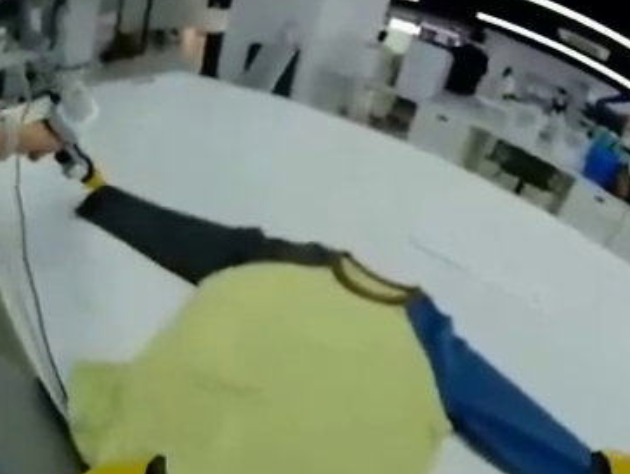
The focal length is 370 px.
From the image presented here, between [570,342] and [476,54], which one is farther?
[476,54]

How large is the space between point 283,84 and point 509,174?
213.1 cm

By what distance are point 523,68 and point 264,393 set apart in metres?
6.810

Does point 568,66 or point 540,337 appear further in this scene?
point 568,66

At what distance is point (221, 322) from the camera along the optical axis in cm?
39.6

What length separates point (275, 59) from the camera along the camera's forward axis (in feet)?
5.335

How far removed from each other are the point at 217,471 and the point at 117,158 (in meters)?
0.708

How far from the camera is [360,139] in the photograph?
3.667ft

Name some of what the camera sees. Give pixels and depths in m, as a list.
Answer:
- white table [262, 160]: 0.826 m

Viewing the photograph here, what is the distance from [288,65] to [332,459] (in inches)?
114.26

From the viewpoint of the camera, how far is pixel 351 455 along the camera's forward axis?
0.284m

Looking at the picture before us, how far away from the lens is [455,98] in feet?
9.610

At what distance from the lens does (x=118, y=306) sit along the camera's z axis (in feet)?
1.284

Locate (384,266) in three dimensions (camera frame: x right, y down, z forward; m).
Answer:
(0.106, 0.045, 0.555)

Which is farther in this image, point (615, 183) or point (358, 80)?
point (358, 80)

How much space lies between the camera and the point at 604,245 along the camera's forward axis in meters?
1.841

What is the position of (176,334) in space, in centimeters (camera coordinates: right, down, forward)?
(-15.2, 9.8, 36.8)

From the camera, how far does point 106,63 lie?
4.772 meters
